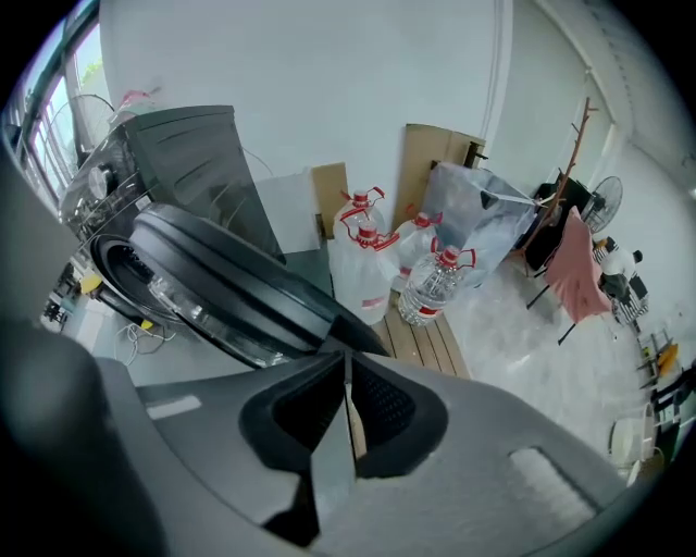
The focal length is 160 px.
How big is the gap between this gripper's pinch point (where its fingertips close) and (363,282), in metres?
0.477

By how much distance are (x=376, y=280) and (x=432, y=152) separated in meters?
0.897

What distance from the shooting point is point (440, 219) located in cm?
71.6

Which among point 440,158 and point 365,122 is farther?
point 440,158

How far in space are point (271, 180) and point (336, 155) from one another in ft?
1.289

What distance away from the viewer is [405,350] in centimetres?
76.6

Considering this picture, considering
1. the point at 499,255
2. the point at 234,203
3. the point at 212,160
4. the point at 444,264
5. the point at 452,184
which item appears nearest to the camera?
the point at 212,160

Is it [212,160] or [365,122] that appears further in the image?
[365,122]

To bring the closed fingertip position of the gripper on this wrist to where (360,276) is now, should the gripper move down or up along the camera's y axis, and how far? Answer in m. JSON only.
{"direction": "up", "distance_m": 0.042}

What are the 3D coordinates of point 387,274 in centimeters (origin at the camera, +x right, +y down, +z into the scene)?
(13.0, 0.3, 53.6)

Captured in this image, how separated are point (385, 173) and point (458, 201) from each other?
46.7cm

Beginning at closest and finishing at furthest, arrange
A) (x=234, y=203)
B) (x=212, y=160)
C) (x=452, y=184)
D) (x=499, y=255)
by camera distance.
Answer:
1. (x=212, y=160)
2. (x=234, y=203)
3. (x=452, y=184)
4. (x=499, y=255)

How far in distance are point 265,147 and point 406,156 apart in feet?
2.617

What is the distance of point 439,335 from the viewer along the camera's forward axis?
868 mm

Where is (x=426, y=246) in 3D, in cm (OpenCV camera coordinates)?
(40.4, -14.1, 79.8)

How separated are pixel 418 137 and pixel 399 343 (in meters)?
1.145

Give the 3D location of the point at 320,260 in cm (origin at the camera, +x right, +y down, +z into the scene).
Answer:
(-17.5, -8.1, 100.5)

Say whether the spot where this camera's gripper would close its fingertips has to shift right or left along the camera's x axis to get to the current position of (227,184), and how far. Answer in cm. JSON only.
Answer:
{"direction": "left", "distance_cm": 39.5}

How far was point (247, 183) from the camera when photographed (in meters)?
0.569

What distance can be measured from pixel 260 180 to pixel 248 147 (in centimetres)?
25.8

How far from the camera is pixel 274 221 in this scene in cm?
84.5

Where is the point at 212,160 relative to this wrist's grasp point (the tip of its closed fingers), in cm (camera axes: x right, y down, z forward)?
(-39.1, -38.5, 23.5)

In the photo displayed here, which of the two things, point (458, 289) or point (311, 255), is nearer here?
point (458, 289)

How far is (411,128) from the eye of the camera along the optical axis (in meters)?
0.704

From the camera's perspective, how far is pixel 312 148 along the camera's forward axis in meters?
0.756

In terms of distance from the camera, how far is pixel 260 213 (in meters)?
0.691

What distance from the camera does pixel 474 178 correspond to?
0.834 m
